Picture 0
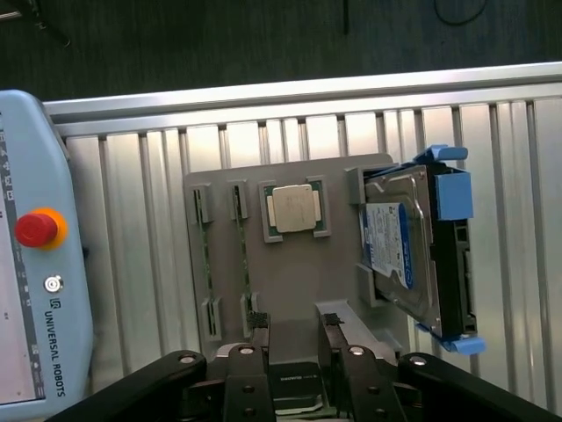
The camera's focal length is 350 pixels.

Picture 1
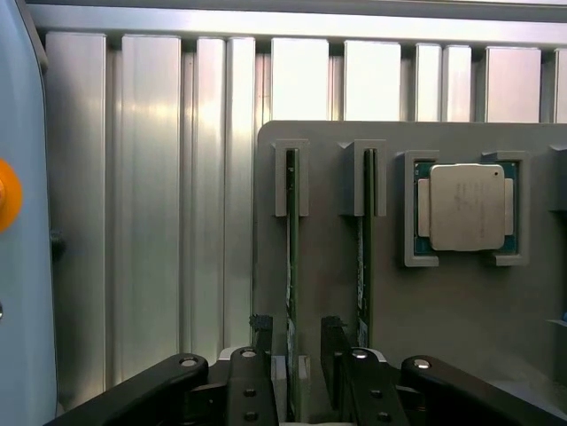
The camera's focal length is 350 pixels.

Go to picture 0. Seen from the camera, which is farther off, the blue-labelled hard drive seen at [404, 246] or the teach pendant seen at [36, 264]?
The more distant is the teach pendant.
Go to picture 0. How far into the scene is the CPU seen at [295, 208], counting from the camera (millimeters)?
The camera is 328 millimetres from the CPU seen at [295, 208].
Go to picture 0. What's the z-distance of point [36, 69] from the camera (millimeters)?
1176 millimetres from the camera.
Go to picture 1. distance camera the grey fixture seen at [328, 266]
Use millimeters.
About 184 millimetres from the camera.
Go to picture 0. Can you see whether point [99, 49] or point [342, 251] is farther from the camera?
I'd go with point [99, 49].
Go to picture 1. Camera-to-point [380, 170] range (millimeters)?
It's about 160 millimetres away.
